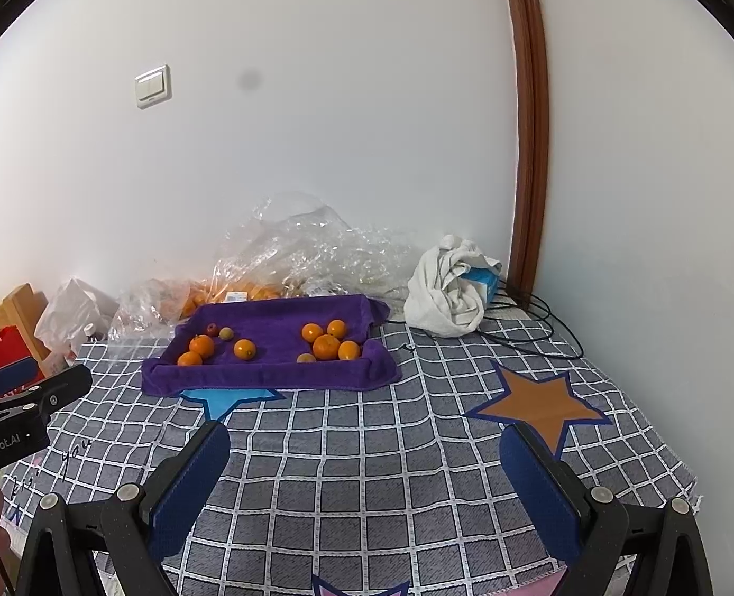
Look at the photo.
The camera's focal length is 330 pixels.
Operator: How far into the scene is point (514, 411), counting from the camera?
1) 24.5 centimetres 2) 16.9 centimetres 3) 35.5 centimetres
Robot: 3
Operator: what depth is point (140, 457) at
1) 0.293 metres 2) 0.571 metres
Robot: 1
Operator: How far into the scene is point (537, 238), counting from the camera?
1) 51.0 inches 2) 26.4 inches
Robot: 2
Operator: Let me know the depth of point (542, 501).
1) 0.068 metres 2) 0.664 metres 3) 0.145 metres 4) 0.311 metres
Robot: 1
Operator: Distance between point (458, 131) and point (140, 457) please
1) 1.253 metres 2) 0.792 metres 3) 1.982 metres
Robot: 2
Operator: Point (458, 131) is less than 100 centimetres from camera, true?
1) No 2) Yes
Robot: 2
